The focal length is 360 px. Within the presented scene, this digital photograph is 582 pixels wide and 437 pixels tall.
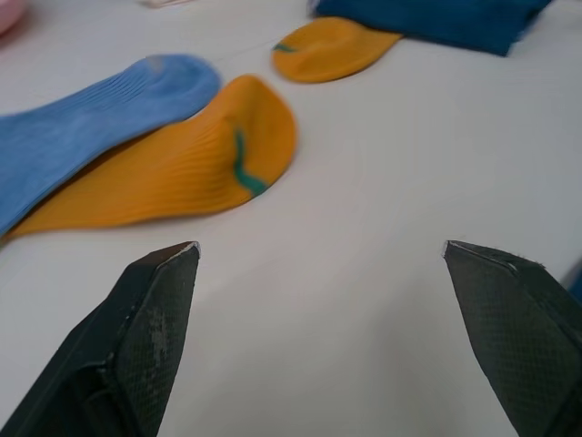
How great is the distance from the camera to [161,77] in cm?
24.6

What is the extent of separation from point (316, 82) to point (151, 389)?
0.735 ft

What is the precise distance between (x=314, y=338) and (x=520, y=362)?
0.217 feet

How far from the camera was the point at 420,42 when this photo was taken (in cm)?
28.3

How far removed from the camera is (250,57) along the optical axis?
277mm

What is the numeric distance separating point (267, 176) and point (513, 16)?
230 millimetres

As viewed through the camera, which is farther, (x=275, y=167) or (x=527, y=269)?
(x=275, y=167)

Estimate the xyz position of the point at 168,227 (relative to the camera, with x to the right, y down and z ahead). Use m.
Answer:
(-0.055, 0.005, 0.164)

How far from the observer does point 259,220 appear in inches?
6.52

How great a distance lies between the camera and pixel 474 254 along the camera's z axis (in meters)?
0.086

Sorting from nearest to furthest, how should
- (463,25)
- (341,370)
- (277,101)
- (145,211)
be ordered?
(341,370) → (145,211) → (277,101) → (463,25)

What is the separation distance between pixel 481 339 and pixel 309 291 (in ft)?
0.215

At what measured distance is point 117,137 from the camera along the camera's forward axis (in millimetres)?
202

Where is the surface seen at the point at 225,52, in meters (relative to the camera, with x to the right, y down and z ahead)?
(-0.051, -0.130, 0.285)

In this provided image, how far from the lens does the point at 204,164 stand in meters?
0.167

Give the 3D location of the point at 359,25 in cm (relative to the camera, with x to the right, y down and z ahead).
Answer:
(5.8, -16.0, 29.9)

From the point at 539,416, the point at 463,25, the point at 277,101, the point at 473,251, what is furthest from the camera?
the point at 463,25

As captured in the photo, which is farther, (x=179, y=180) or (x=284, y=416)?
(x=179, y=180)

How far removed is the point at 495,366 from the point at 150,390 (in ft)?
0.234

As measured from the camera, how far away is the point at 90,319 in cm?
6.2

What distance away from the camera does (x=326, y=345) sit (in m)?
0.121

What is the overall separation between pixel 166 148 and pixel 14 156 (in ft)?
0.269

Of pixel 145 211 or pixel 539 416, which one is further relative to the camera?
pixel 145 211
